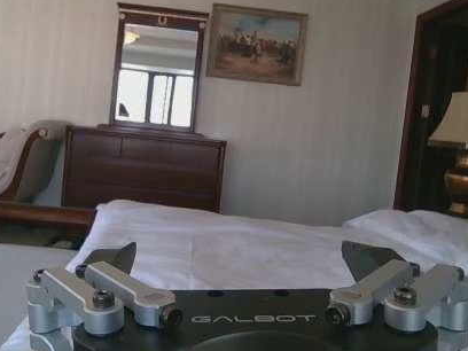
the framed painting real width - 0.8m
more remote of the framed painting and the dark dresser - the framed painting
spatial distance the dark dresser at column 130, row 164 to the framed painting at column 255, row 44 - 1.5m
